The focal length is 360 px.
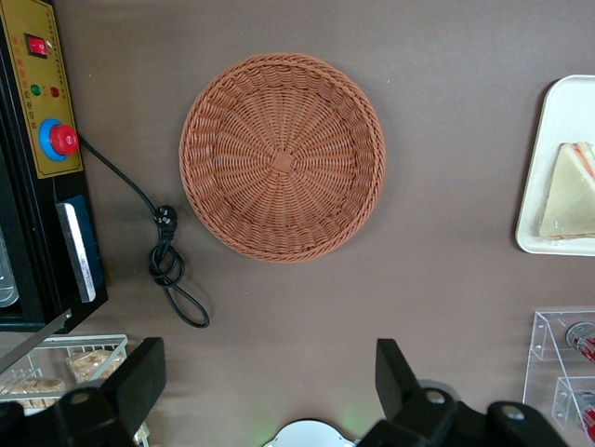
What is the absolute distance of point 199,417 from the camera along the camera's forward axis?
0.71 m

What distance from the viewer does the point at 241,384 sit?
68.7 cm

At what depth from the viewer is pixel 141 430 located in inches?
27.43

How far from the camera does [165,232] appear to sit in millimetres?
583

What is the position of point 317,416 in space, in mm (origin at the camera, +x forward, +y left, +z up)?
(700, -34, -367)

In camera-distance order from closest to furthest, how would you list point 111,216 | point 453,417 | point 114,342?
point 453,417 < point 111,216 < point 114,342

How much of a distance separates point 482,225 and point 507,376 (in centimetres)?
29.6

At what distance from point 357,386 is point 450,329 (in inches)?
7.92

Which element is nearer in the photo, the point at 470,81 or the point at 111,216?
the point at 470,81

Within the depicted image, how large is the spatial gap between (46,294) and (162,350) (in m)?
0.45

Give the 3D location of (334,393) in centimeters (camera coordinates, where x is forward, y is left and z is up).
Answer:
(68.2, -6.5, -31.3)

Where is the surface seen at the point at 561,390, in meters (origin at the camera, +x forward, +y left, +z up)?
(0.563, -0.411, -0.254)

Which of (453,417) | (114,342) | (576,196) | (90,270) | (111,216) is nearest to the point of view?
(453,417)

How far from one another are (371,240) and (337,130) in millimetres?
185

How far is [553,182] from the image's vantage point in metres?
0.55

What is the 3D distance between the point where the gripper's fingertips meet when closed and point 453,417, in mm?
85

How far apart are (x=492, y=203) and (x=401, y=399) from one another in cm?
53.6

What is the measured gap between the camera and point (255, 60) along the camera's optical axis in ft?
1.56

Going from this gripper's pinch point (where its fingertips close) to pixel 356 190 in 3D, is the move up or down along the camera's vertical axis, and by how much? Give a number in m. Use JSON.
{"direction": "up", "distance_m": 0.109}

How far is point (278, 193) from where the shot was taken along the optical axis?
565mm

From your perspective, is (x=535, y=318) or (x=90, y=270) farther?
(x=535, y=318)

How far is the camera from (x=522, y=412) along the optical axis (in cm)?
9.4

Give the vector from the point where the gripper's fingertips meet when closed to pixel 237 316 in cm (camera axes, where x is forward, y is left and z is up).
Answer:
(48.2, 10.0, -10.4)

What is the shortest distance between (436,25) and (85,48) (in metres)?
0.51

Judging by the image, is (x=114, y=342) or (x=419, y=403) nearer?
(x=419, y=403)

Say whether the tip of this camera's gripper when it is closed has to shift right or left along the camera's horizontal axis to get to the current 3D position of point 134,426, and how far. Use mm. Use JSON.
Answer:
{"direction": "left", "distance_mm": 45}

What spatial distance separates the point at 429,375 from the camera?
66.1cm
